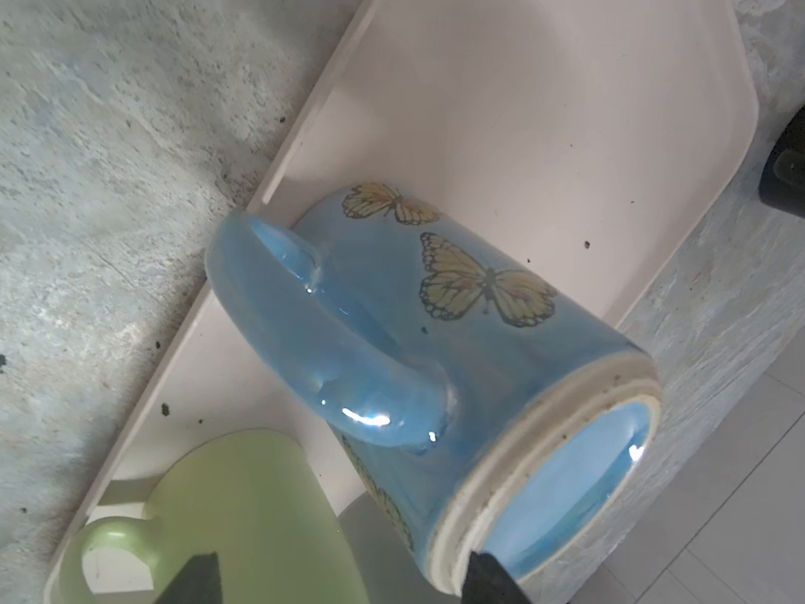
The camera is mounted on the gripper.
If the photo is rotated 180 degrees, on which side of the mug near column 487, row 400 does the teal handle near column 315, row 335 appear, left or right?
right
Scanning the picture left to right like English text, which would you reach first, the mug near column 487, row 400 or the teal handle near column 315, row 335?
the teal handle
